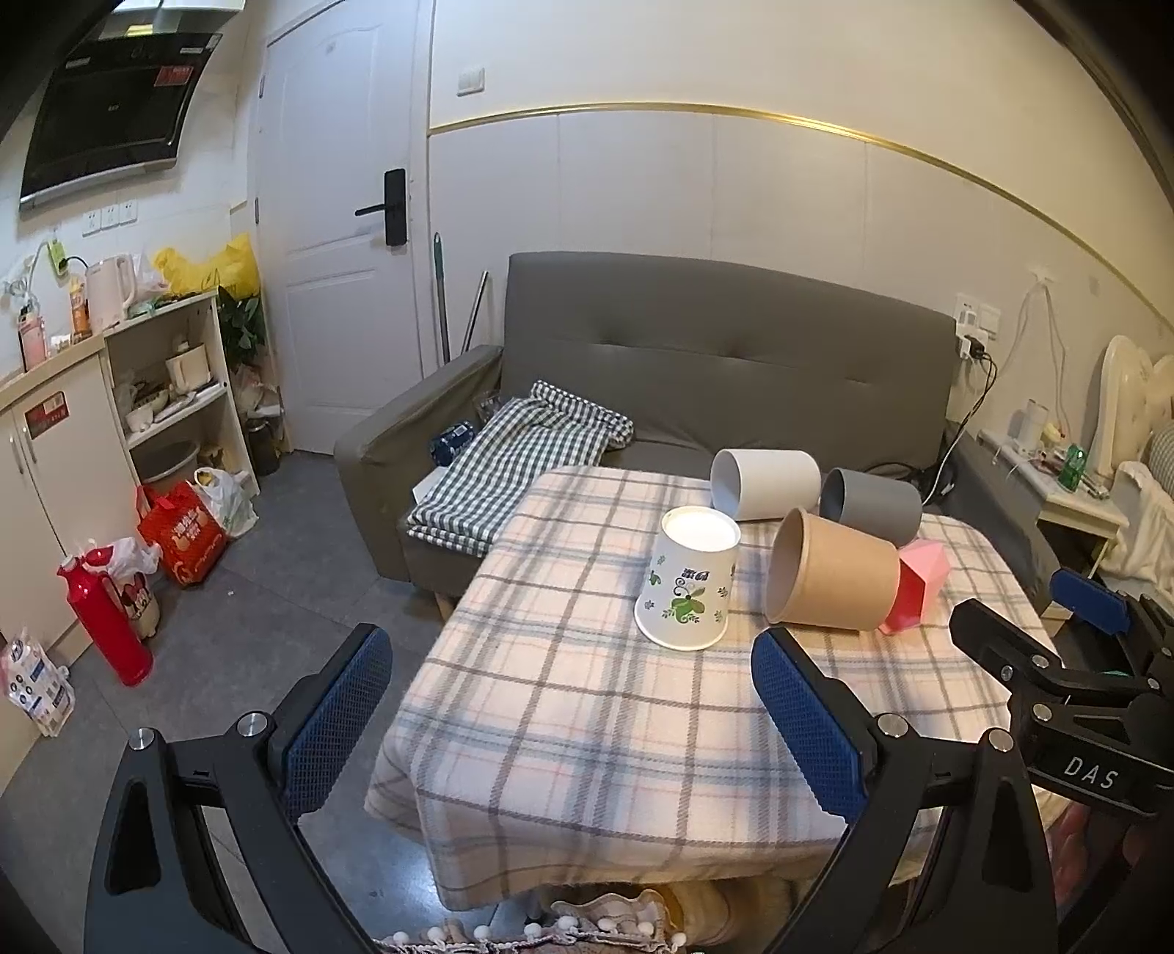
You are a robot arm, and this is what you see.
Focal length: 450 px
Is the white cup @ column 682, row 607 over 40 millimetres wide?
Yes.
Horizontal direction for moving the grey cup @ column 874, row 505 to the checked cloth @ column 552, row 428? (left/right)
Left.
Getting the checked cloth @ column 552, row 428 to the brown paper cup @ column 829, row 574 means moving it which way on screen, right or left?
Right.
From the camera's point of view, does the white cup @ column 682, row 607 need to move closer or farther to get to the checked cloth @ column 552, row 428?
Farther.
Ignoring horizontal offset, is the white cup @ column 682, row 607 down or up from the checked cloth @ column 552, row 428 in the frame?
Down.
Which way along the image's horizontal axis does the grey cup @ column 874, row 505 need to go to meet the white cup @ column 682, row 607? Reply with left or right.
Left.
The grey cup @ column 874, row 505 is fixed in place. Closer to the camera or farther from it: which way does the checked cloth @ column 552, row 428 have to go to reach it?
Closer.
